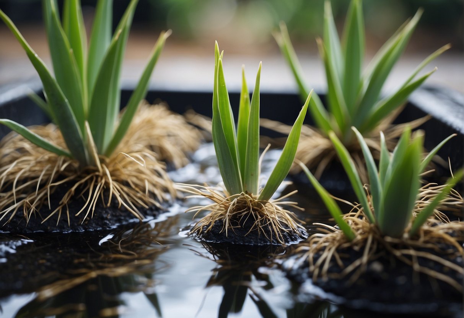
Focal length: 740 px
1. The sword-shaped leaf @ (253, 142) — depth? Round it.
0.58 meters
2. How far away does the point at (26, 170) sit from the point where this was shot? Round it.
0.65 meters
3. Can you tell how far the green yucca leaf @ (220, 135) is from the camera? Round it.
0.58 meters
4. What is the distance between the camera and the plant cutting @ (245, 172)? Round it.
0.59 meters
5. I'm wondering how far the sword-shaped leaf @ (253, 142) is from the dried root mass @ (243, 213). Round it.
0.06 meters
